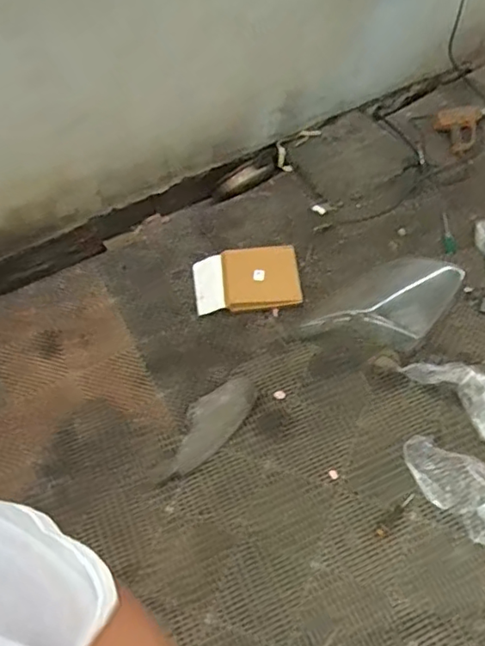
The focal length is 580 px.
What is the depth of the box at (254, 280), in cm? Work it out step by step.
Edge pixels: (193, 283), (299, 274)
Real size ≈ 34.9 cm
Apparent size = √((299 - 193)² + (283 - 274)²) = 106 px
Distance from the camera = focal length · real size / apparent size = 580 · 34.9 / 106 = 191.0 cm
